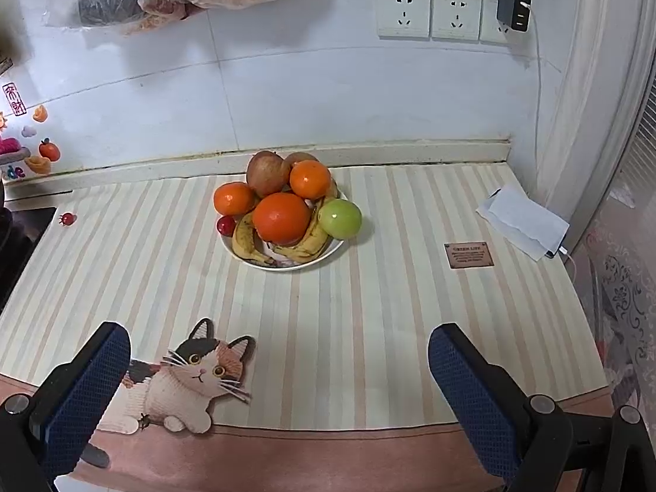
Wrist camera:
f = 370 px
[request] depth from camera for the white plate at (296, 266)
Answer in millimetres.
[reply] Approximately 492 millimetres.
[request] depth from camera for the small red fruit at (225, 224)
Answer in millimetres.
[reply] Approximately 553 millimetres.
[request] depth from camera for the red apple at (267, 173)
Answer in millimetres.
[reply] Approximately 521 millimetres.
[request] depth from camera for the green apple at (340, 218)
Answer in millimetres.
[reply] Approximately 490 millimetres.
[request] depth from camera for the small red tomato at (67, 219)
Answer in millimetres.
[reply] Approximately 685 millimetres.
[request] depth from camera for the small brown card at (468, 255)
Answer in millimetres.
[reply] Approximately 495 millimetres.
